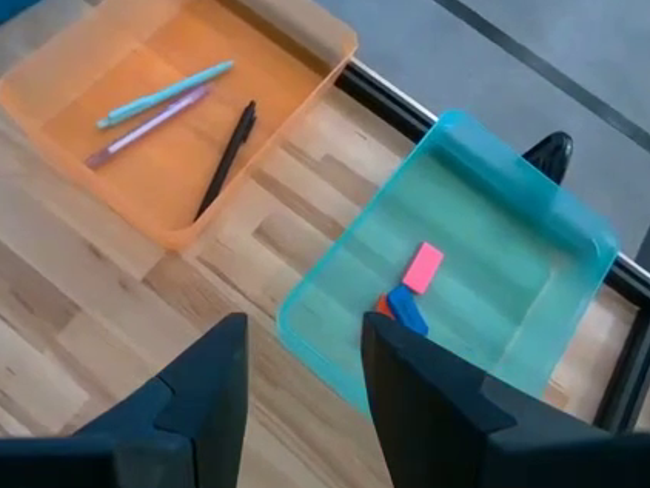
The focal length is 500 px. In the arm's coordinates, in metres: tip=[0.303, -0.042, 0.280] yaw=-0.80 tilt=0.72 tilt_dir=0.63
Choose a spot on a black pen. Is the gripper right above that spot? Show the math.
Black pen: at (244, 128)
Where the gripper would land: (234, 404)
Gap right in the picture ≈ 0.003 m
Gap up in the picture ≈ 0.244 m
Picture right, in the arm's axes = (cos(yaw), sin(yaw)) = (cos(-0.80), sin(-0.80)) = (0.697, -0.717)
Picture up, in the arm's axes = (-sin(yaw), cos(yaw)) = (0.717, 0.697)
Move = gap right × picture right + gap up × picture up = 0.003 × (0.697, -0.717) + 0.244 × (0.717, 0.697) = (0.177, 0.168) m
Target = tip + move = (0.303, -0.042) + (0.177, 0.168) = (0.480, 0.126) m
Length of the move = √(0.177² + 0.168²) = 0.244 m
Lined up (within 0.02 m)? 0.244 ≥ 0.02, so no
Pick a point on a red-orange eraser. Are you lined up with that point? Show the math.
Red-orange eraser: at (418, 277)
Where the gripper would land: (234, 404)
Gap right in the picture ≈ 0.159 m
Gap up in the picture ≈ 0.108 m
Picture right, in the arm's axes = (cos(yaw), sin(yaw)) = (cos(-0.80), sin(-0.80)) = (0.697, -0.717)
Picture up, in the arm's axes = (-sin(yaw), cos(yaw)) = (0.717, 0.697)
Move = gap right × picture right + gap up × picture up = 0.159 × (0.697, -0.717) + 0.108 × (0.717, 0.697) = (0.188, -0.039) m
Target = tip + move = (0.303, -0.042) + (0.188, -0.039) = (0.491, -0.081) m
Length of the move = √(0.188² + (-0.039)²) = 0.192 m
Lined up (within 0.02 m)? 0.192 ≥ 0.02, so no
